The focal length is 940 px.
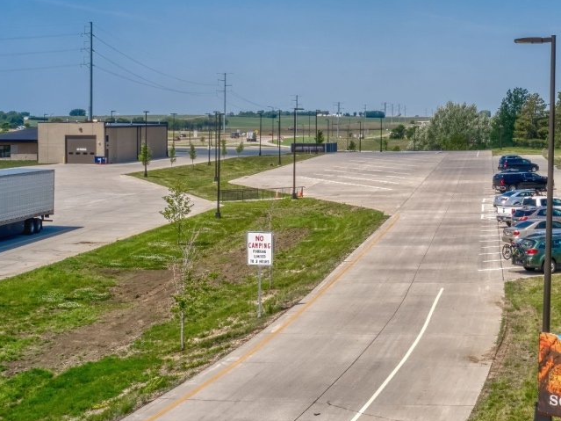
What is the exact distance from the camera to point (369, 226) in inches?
2035

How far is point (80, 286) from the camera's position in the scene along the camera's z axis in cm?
4216

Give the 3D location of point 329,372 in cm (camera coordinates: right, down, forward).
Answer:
(129, 413, 2435)

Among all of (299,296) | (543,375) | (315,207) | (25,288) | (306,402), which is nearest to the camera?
(543,375)

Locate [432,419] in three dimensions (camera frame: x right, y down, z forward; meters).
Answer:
(3.31, 4.54, 20.40)

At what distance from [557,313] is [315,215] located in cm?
3113

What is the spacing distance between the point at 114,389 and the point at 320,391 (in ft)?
18.4

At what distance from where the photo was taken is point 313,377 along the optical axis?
24.0 metres

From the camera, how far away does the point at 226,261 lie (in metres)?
48.0

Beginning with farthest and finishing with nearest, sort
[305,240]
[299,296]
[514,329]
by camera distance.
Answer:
[305,240]
[299,296]
[514,329]

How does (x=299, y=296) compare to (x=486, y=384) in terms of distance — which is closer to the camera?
(x=486, y=384)

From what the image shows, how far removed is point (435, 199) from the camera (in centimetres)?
6520

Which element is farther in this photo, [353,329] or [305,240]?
[305,240]

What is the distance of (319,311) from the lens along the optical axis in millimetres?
31412

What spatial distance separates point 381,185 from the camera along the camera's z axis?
7752cm

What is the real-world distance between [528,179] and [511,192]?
11662 millimetres

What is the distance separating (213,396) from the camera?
22.9 meters

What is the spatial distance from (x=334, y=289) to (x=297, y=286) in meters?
2.08

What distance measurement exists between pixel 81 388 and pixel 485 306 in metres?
13.2

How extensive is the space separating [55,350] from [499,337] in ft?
47.1

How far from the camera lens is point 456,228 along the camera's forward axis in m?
49.6

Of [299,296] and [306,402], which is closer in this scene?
[306,402]

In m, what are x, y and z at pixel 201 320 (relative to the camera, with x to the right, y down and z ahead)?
(-2.72, 3.88, 34.35)
